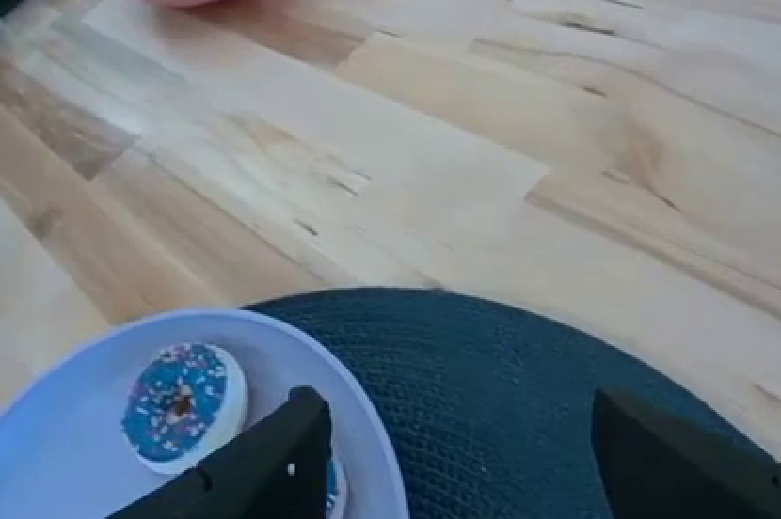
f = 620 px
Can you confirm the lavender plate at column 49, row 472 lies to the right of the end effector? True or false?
False.

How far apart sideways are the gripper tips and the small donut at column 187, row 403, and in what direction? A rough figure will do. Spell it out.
Left nine centimetres.

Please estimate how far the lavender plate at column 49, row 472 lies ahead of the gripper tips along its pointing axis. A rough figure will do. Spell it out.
Eleven centimetres.

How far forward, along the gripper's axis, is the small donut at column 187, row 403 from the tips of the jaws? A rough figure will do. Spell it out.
Ten centimetres.

